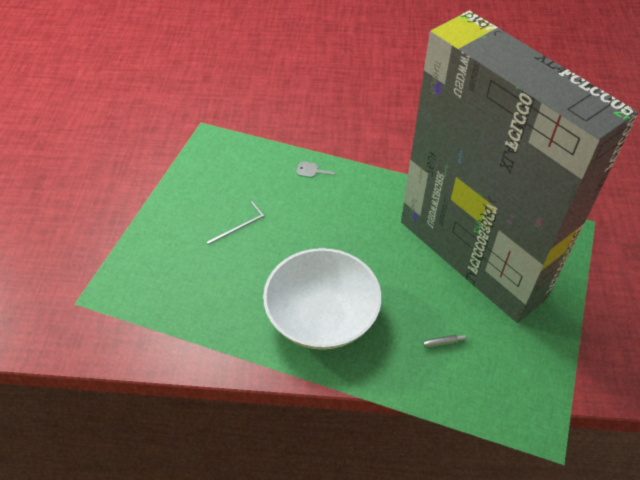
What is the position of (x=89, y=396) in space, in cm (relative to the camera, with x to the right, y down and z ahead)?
(-53.8, 36.5, 155.4)

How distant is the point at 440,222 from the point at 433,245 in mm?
47

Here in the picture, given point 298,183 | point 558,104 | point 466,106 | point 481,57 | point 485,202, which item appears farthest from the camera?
point 298,183

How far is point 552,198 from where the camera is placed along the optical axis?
61.9 centimetres

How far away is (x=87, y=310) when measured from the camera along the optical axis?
77.6 centimetres

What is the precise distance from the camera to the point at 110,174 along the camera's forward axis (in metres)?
0.91

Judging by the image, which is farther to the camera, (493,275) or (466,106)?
(493,275)

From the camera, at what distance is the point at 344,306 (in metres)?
0.78

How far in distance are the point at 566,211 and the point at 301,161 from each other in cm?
41.4

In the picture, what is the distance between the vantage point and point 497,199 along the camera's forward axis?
683 millimetres

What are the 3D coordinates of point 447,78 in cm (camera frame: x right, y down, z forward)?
(12.5, -15.8, 65.1)

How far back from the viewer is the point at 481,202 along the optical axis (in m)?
0.71

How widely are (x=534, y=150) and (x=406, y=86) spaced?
1.504 feet

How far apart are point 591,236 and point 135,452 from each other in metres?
1.09

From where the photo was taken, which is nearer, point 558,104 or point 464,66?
point 558,104

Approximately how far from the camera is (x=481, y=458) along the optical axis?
1.47 metres

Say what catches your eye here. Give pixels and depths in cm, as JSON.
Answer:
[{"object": "bowl", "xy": [322, 298], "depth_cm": 78.3}, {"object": "key", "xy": [310, 170], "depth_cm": 91.5}]

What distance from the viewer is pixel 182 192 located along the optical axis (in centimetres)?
89.3
